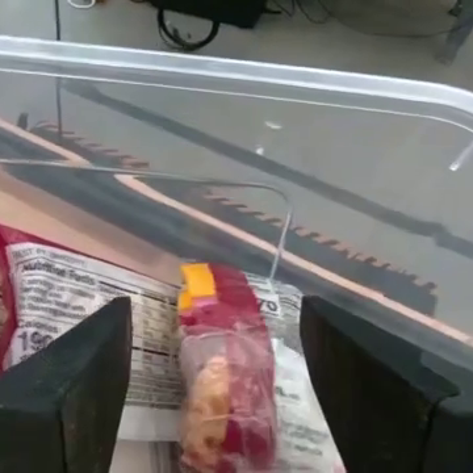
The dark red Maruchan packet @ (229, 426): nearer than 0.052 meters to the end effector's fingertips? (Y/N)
Y

